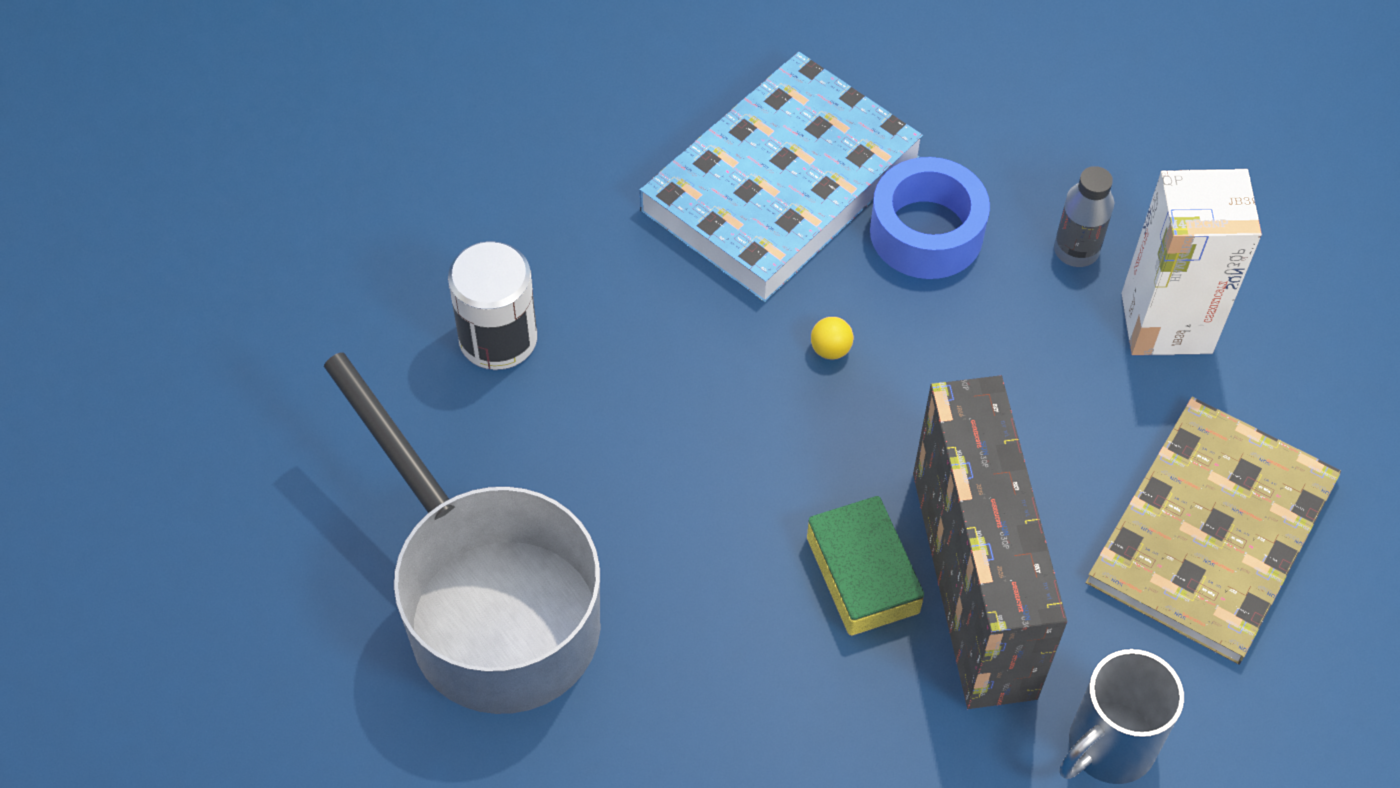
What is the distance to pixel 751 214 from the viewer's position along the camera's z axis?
1.949 meters

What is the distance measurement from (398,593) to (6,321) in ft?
1.755

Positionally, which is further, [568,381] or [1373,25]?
[1373,25]

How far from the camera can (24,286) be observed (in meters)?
1.942

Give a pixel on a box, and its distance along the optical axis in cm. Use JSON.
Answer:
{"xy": [987, 543], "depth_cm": 162.7}

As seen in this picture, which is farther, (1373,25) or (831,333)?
(1373,25)

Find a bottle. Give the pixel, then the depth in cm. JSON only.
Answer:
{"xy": [1085, 218], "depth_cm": 189.8}

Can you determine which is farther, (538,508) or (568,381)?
(568,381)

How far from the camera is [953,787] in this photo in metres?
1.683

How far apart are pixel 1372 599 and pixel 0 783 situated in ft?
3.887

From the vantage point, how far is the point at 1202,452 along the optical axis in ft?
6.019

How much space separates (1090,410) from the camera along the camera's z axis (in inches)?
73.91

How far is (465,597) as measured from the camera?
176.8 centimetres

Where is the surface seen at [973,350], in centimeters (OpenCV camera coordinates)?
(25.8, -4.1, 191.1)

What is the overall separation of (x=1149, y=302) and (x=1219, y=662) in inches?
13.00

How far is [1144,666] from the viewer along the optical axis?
1649mm

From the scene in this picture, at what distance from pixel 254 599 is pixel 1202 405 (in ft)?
2.866

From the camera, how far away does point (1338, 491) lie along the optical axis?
1.834 metres

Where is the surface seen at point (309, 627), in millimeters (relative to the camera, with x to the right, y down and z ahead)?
(-339, 203, 1756)
